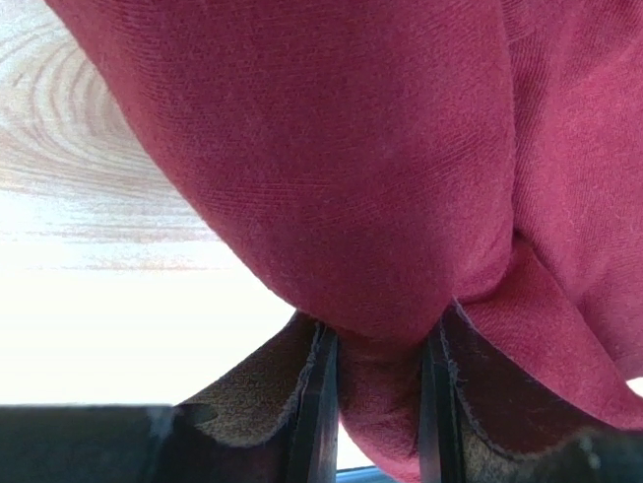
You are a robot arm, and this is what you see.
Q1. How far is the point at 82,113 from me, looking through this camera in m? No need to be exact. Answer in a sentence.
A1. From the viewpoint of this photo, the point at 82,113 is 0.14 m away.

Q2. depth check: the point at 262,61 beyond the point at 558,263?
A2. No

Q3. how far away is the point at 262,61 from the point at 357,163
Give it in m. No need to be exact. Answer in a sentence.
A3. A straight line from the point at 357,163 to the point at 262,61 would be 0.02 m long.

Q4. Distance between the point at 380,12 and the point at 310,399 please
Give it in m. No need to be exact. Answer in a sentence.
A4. The point at 310,399 lies at a distance from the point at 380,12 of about 0.05 m.

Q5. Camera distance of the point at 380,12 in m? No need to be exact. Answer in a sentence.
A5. The distance from the camera to the point at 380,12 is 0.08 m.

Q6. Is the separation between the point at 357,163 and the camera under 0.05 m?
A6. No

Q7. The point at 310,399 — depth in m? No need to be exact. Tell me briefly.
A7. The depth of the point at 310,399 is 0.08 m.

